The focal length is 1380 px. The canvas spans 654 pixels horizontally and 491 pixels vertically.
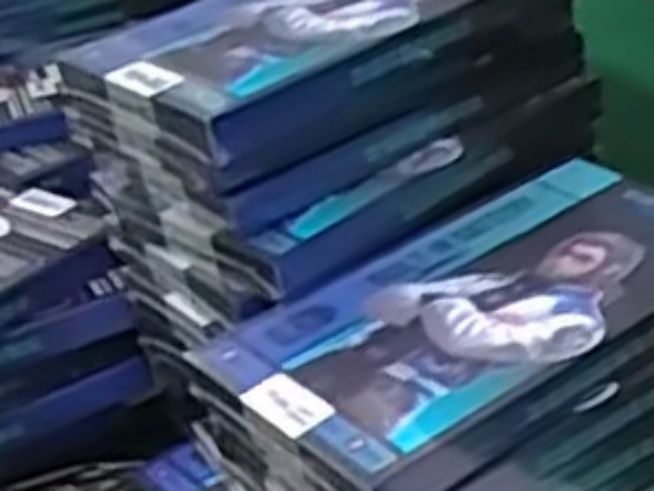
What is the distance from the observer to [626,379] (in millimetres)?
406

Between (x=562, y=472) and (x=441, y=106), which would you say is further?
(x=441, y=106)

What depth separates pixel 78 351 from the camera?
1.811 ft

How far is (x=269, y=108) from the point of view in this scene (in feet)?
1.447

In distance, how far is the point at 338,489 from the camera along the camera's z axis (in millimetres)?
373

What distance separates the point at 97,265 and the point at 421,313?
177 mm

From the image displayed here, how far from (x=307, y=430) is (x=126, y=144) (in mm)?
145

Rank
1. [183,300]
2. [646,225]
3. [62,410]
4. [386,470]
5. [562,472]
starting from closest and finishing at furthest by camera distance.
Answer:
[386,470]
[562,472]
[646,225]
[183,300]
[62,410]

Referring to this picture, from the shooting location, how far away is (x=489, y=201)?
1.580 ft

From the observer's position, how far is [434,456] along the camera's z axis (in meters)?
0.374

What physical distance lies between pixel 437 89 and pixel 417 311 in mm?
97

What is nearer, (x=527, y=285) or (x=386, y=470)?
(x=386, y=470)

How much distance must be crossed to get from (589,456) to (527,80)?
16.2 cm

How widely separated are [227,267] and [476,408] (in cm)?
11.7

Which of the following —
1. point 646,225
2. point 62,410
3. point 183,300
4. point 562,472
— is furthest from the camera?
point 62,410

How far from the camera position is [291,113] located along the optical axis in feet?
1.469

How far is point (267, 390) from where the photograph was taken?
15.96 inches

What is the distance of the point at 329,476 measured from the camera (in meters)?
0.379

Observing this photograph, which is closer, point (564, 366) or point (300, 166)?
point (564, 366)

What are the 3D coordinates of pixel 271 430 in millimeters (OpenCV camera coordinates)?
(-15, 53, 396)

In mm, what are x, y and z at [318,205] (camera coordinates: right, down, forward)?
(-3, -13, 468)

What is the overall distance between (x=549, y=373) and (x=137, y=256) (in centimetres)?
18.2

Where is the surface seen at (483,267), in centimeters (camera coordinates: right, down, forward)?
(5.1, 0.7, 44.7)
